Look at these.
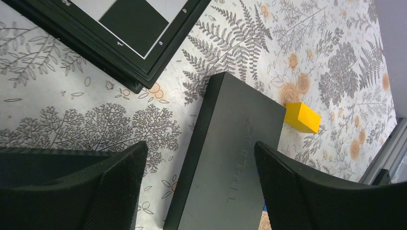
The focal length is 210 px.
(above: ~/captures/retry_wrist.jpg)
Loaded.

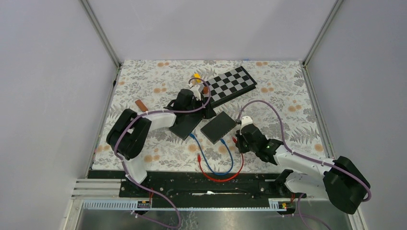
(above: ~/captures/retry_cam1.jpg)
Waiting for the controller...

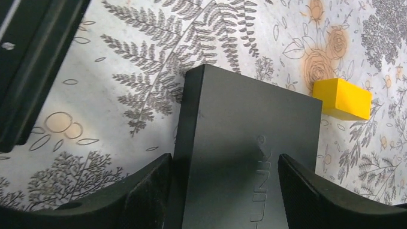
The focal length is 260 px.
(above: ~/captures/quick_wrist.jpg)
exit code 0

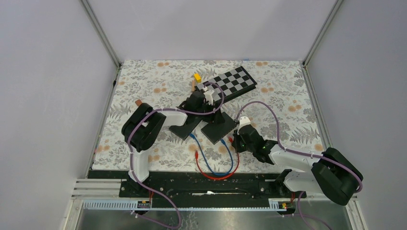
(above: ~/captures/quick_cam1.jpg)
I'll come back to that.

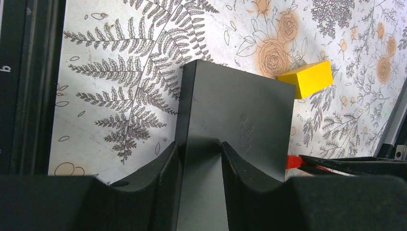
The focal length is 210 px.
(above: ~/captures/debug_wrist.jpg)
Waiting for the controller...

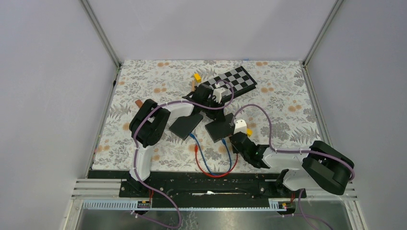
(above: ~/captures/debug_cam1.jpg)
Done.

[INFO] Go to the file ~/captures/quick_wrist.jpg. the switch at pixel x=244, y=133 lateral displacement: 1.0 cm to the right
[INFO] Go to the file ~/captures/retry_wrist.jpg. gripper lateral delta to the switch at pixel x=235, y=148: 3.3 cm to the right
